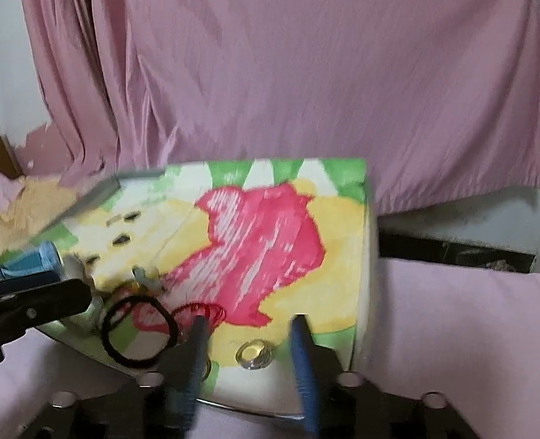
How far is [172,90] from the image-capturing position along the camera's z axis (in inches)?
33.45

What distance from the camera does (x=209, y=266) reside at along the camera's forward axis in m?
0.239

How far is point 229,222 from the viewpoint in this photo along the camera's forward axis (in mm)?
291

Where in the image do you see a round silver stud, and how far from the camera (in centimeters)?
[254,352], 16.3 centimeters

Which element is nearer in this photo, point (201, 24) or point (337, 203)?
point (337, 203)

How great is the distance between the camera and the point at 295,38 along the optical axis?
749 mm

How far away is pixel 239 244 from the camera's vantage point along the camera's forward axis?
0.261 meters

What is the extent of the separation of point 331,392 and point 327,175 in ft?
0.811

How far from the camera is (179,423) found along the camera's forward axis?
56 millimetres

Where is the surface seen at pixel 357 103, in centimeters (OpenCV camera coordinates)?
(26.3, -34.8, 80.4)

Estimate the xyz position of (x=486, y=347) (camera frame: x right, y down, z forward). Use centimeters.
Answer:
(14.7, 7.9, 14.4)

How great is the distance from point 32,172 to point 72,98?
100.1 centimetres

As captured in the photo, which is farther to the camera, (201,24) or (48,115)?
(48,115)

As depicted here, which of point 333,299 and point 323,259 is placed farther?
point 323,259

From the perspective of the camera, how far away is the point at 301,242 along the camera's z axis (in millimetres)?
252

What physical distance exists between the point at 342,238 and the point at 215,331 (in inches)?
5.12

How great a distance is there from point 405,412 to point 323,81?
87.6 cm

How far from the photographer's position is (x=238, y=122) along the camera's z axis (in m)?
0.888
